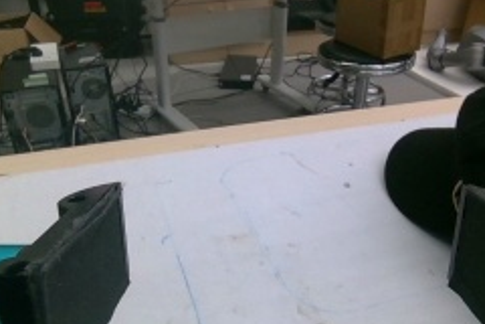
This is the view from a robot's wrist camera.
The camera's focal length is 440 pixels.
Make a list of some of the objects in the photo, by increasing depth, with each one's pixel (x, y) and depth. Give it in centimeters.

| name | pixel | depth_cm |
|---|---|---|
| round stool | [354, 67] | 136.0 |
| black computer tower | [85, 71] | 154.2 |

